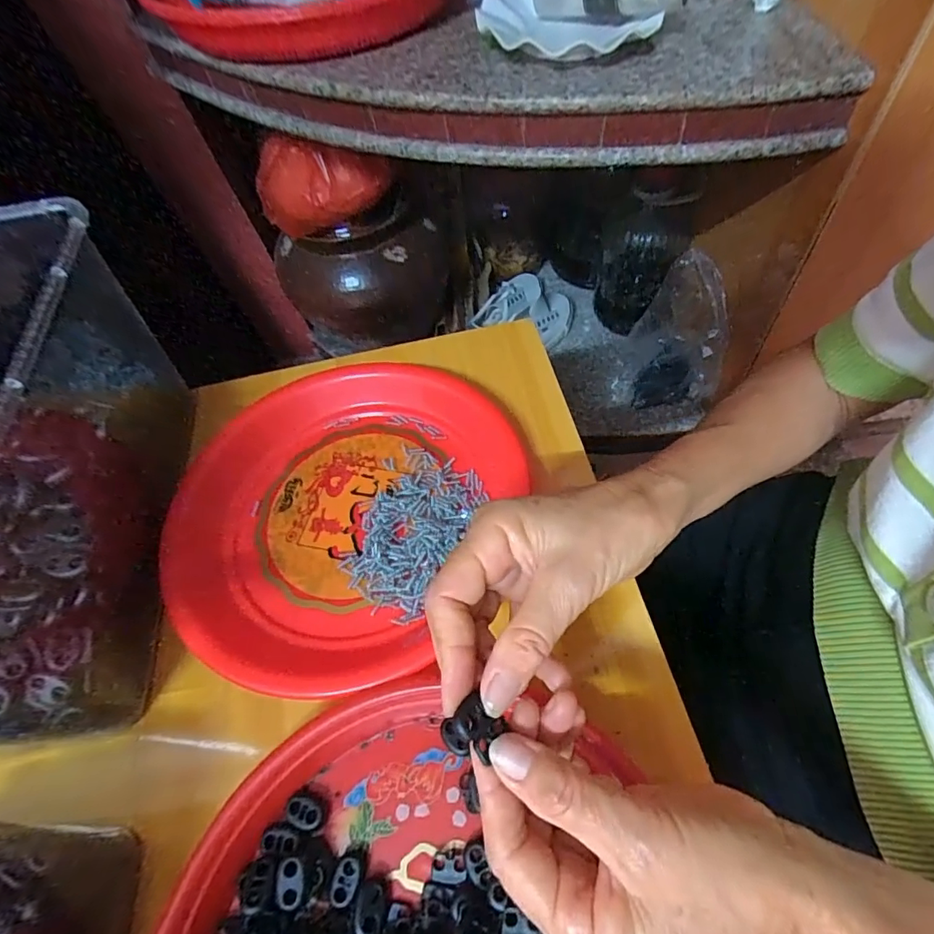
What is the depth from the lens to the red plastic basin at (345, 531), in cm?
32.9
